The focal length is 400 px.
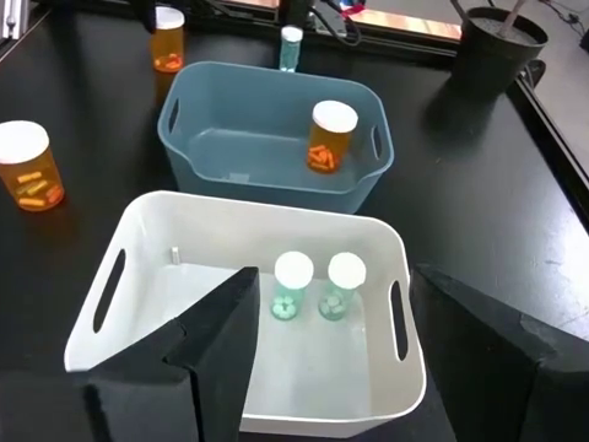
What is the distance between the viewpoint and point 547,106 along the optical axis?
230.9 cm

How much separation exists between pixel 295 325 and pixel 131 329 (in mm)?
119

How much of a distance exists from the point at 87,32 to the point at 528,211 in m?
0.619

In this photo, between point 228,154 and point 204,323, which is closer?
point 204,323

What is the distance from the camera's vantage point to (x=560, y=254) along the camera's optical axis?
0.400 metres

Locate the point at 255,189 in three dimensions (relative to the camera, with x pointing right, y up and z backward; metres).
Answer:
(-0.033, 0.027, -0.342)

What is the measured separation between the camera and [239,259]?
1.075 ft

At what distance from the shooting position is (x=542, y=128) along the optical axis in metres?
0.536

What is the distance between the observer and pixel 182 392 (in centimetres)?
5.5

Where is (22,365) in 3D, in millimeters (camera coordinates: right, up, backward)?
(-182, -97, -270)

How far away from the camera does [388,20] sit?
684 mm

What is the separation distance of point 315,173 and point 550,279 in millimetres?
255

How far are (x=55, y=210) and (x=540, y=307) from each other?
0.445 metres

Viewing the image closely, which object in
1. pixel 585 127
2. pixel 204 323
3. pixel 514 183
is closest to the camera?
pixel 204 323

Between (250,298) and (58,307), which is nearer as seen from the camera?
(250,298)

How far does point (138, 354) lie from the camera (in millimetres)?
63

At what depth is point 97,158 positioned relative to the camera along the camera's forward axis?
1.319 ft
